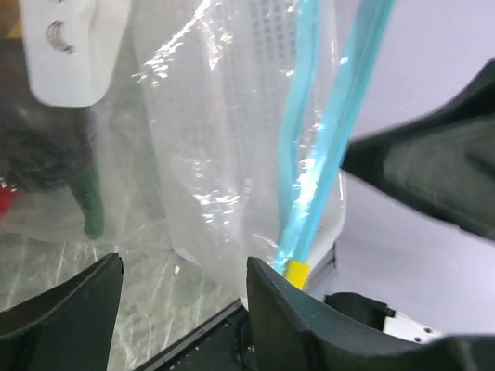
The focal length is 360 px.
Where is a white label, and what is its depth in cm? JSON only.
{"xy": [72, 32], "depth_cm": 11.8}
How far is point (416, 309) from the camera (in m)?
0.690
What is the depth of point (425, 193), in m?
0.155
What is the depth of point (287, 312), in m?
0.089
